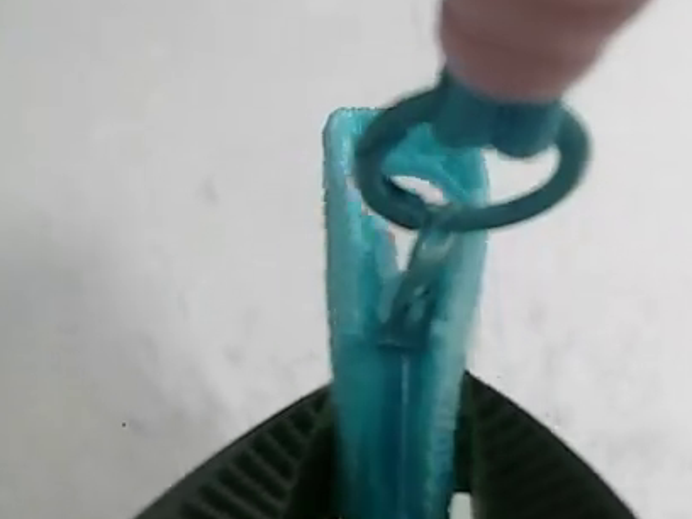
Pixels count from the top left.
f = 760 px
What is the distance between the camera and the spot at (104, 258)? Reply in plain English. The distance between the camera and the spot at (104, 258) comes out to 343 mm.
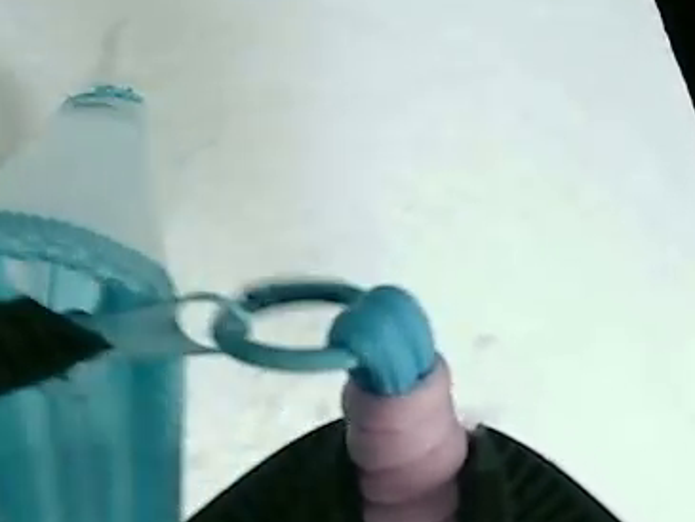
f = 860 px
What is the distance between the camera and the spot at (198, 33)? Reply in plain English. The distance between the camera and the spot at (198, 33) comes out to 379 mm.
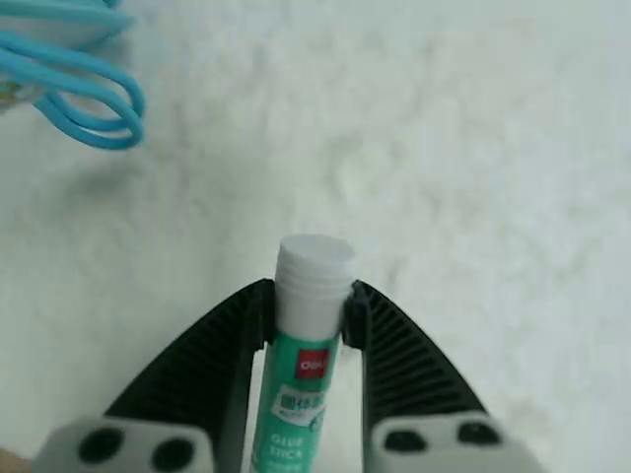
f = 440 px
What is the distance between the camera and the cylindrical glue stick seen at (301, 390)? Reply in plain English. The distance between the camera and the cylindrical glue stick seen at (301, 390) comes out to 133 mm.
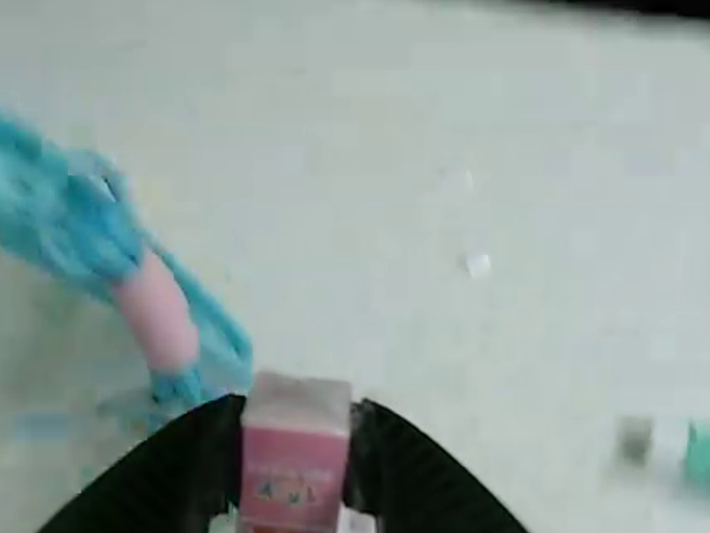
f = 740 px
What is the distance between the camera and the pink-labelled rectangular eraser seen at (292, 532)? Reply in plain English. The distance between the camera and the pink-labelled rectangular eraser seen at (292, 532) comes out to 126 mm.
